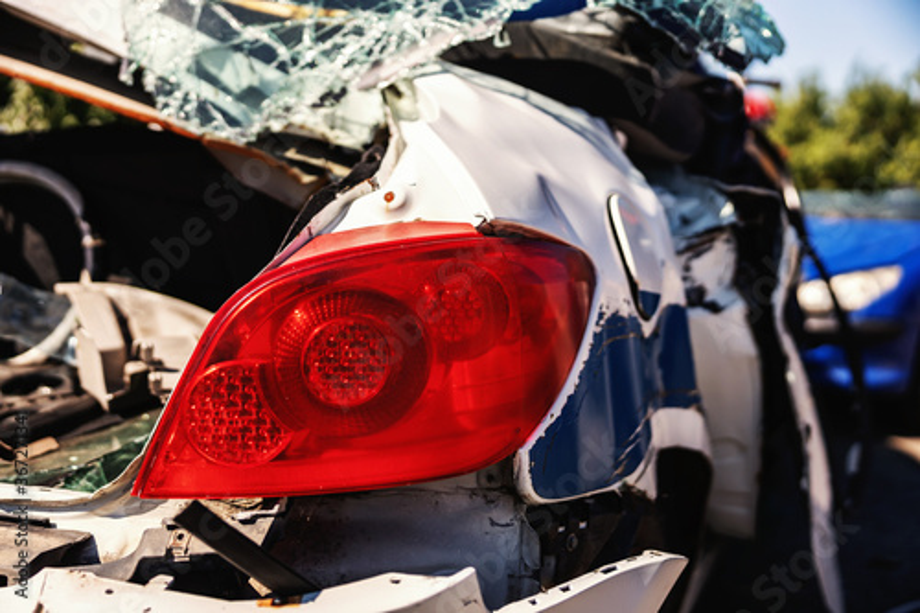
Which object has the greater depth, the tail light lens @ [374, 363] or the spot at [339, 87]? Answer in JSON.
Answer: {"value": "spot at [339, 87]"}
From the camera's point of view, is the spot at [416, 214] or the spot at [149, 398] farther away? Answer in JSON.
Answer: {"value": "spot at [149, 398]"}
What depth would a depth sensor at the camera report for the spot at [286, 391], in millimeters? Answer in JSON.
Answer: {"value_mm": 1010}
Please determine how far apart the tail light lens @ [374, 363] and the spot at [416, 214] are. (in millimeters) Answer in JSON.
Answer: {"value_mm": 130}
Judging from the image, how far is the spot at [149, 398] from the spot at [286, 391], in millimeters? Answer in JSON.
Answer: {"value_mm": 403}
